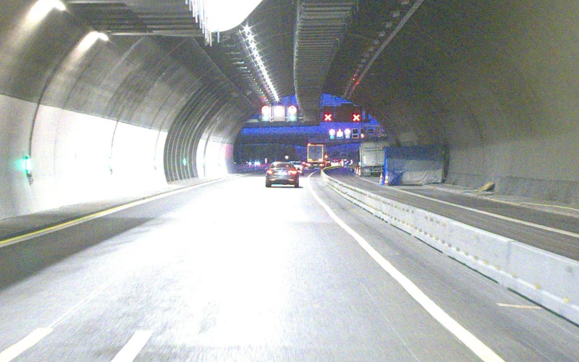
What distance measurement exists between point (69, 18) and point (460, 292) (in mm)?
20815

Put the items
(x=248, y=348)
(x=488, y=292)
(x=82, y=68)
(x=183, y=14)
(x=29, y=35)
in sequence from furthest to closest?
(x=82, y=68) > (x=183, y=14) > (x=29, y=35) > (x=488, y=292) > (x=248, y=348)

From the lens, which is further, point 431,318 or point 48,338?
point 431,318

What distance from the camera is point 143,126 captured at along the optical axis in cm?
6718

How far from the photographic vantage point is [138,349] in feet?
41.4

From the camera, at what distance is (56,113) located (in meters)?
43.3

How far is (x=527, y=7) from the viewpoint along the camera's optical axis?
47960 mm

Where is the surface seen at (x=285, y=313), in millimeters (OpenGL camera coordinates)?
(-39, -1336, -15629)

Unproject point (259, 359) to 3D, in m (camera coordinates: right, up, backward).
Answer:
(-0.24, -1.38, -11.98)

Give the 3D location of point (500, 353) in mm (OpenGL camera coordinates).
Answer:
(1701, -1381, -12470)

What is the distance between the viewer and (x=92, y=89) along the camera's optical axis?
1894 inches

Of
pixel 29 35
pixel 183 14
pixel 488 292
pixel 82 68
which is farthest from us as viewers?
pixel 82 68

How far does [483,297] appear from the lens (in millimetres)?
17510

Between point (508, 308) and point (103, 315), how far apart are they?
13.9 feet

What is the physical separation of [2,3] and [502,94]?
40.7 meters

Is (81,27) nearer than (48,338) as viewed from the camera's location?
No

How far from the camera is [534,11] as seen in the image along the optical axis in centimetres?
4755

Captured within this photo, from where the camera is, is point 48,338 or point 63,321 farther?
point 63,321

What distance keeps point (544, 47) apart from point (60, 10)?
21.2 meters

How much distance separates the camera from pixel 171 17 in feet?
128

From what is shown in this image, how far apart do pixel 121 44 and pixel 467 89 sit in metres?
33.2

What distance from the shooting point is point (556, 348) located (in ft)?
42.0

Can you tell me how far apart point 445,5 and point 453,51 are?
1162cm
